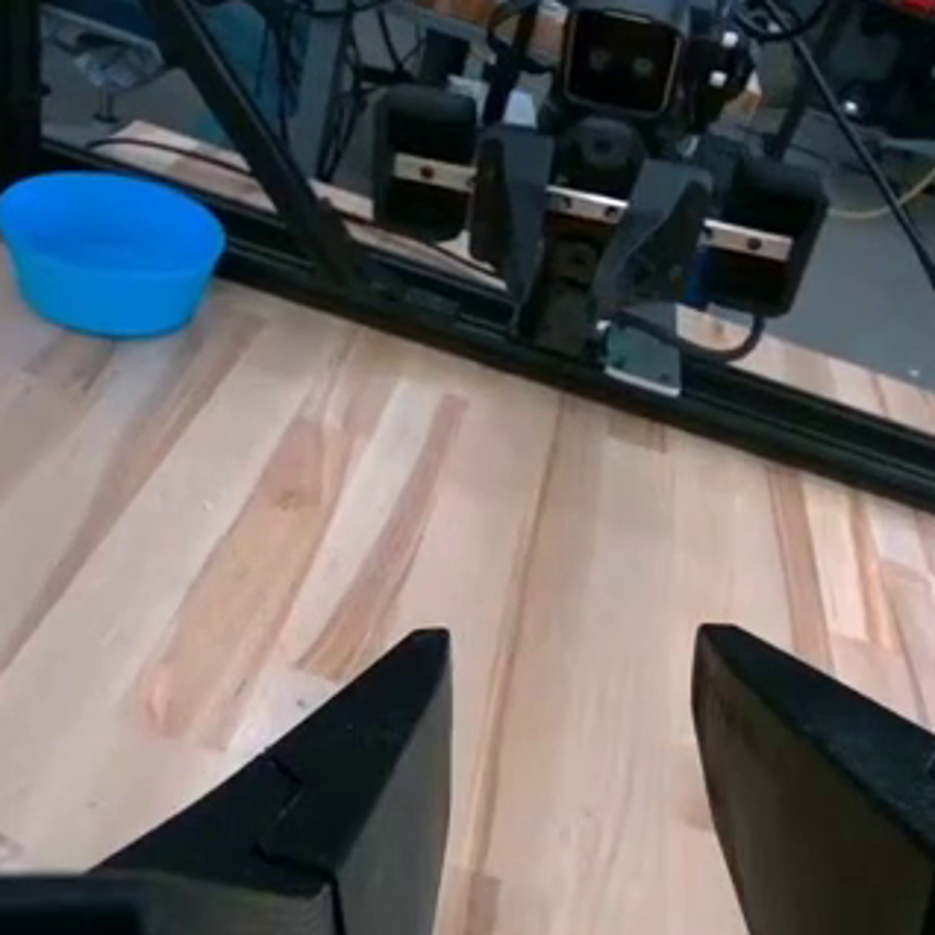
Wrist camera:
> Test: the blue bin width greater than 4.7 cm?
[a] No [b] Yes
b
> Give me the range from the camera to the blue bin.
[a] 56.1 cm [b] 28.2 cm
a
